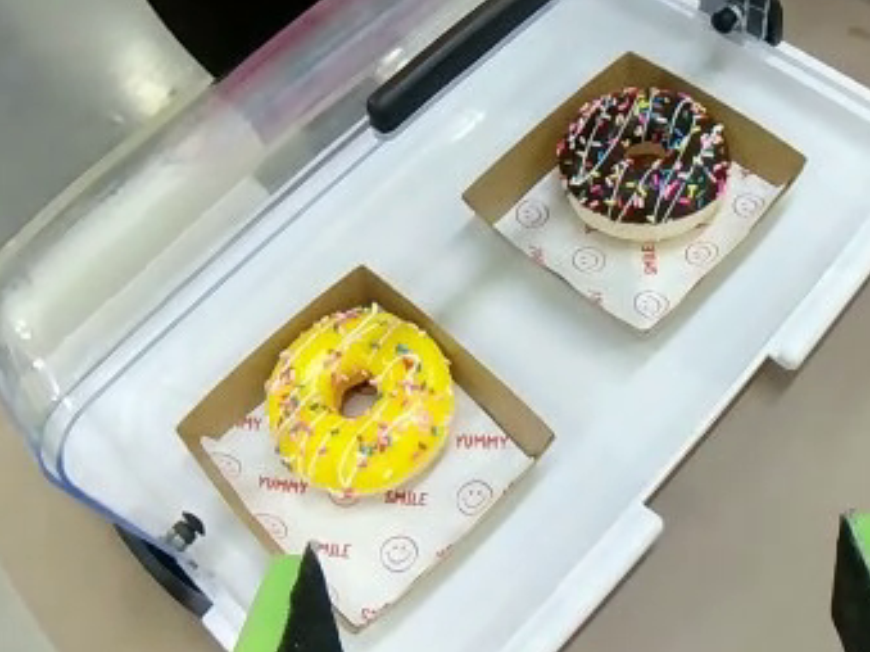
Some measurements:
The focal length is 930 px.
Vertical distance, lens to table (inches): 17.2
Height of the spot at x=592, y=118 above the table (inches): 2.0
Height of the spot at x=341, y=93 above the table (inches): 7.7
